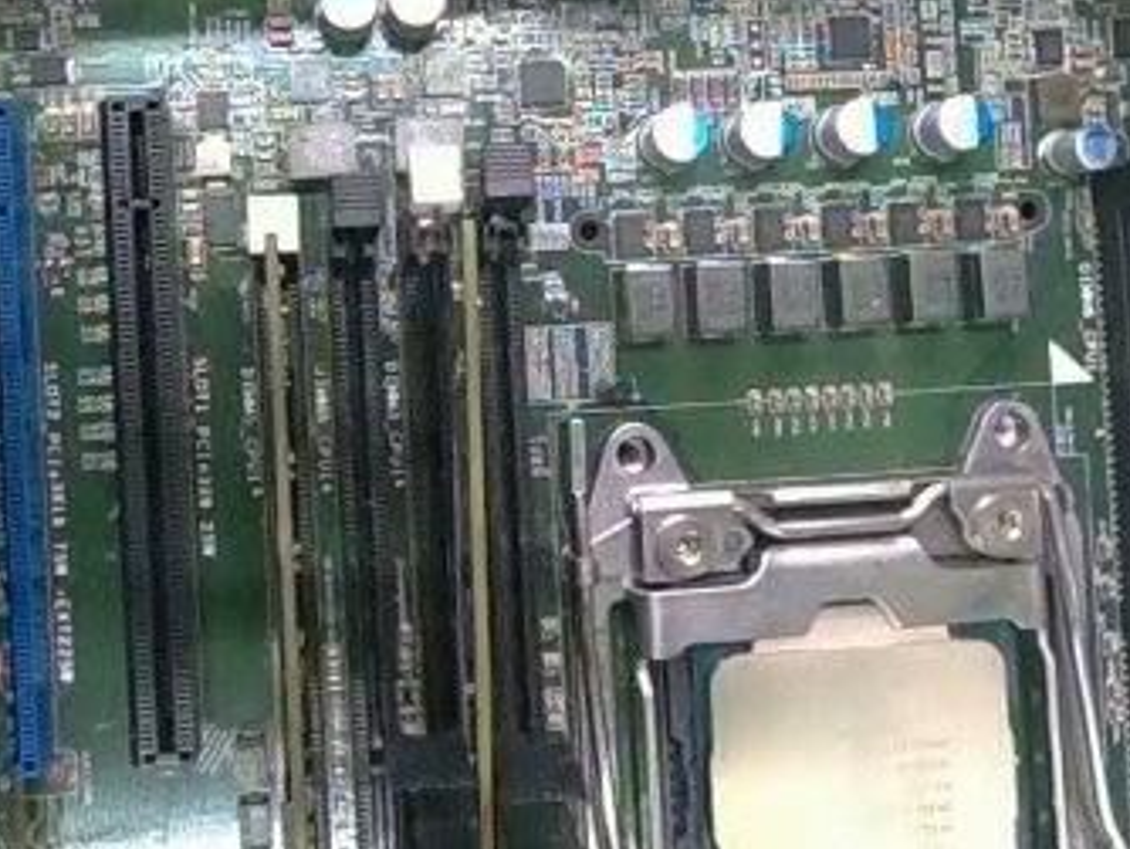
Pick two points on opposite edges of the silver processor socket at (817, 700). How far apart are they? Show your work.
Physical span ≈ 7.4 cm
Edges: (579, 712), (1093, 688)
Span in the image = √((1093 − 579)² + (712 − 688)²) = 515 px
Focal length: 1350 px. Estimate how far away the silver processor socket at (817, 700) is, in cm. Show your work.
Depth = focal length × physical span / span in the image = 1350 × 7.4 / 515 = 19.4 cm
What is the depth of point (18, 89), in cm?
18.8
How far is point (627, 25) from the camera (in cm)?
19.4
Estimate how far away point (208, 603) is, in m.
0.187
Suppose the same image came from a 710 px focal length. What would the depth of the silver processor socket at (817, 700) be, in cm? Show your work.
Depth = focal length × physical span / span in the image = 710 × 7.4 / 515 = 10.2 cm
